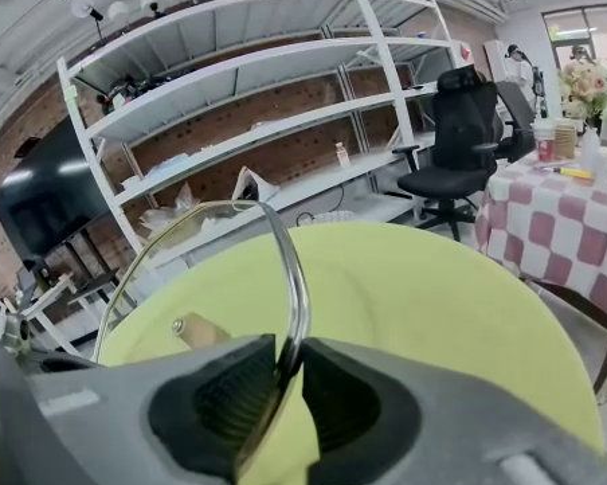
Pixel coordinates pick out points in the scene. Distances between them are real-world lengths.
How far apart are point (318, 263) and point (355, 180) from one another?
6.284ft

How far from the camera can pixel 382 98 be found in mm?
1203

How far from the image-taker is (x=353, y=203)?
195.3cm

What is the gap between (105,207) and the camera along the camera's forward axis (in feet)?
3.30

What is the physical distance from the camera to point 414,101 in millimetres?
1994

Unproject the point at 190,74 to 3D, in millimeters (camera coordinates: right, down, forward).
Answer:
(-584, -884, 774)

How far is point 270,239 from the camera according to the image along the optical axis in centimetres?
40.4

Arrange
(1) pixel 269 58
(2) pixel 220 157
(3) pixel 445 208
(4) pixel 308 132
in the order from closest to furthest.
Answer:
(1) pixel 269 58 → (3) pixel 445 208 → (2) pixel 220 157 → (4) pixel 308 132

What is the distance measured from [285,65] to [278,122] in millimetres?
516

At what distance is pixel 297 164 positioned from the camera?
5.929 ft

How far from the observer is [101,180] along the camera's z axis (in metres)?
0.78

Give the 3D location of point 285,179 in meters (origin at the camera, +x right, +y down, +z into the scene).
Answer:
(-0.164, -0.585, 1.816)

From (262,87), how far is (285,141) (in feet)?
1.65

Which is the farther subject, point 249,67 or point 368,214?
point 368,214

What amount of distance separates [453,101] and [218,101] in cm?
177.6

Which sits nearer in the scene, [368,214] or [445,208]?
[445,208]

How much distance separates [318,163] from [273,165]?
1.482 ft

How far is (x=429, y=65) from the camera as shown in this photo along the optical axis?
158.0 centimetres

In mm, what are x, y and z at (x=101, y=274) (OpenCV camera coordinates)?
(-1733, 305, 1274)

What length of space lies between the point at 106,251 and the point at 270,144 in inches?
71.87

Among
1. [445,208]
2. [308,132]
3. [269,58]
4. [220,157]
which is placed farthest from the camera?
[308,132]

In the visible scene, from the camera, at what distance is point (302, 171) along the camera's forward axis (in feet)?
6.07

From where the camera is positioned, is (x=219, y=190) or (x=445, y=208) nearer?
(x=445, y=208)
